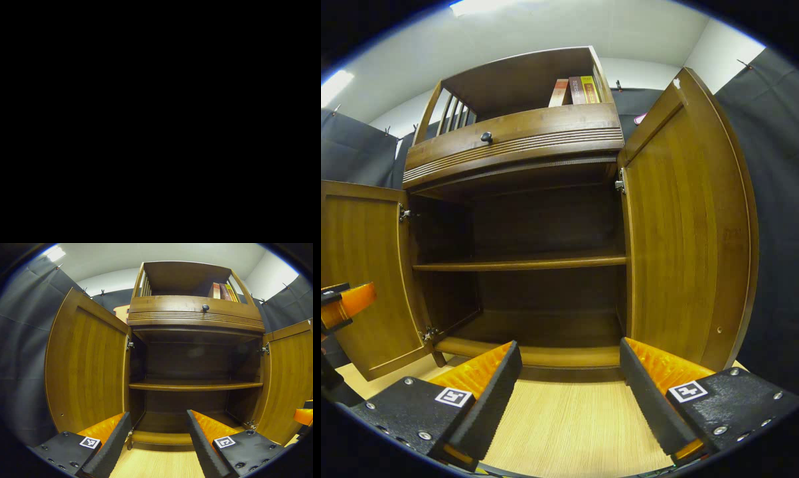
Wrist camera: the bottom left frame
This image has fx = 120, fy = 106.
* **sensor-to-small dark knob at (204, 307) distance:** 353 millimeters.
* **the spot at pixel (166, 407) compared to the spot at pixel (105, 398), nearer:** The spot at pixel (105, 398).
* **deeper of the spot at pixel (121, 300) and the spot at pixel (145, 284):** The spot at pixel (121, 300).
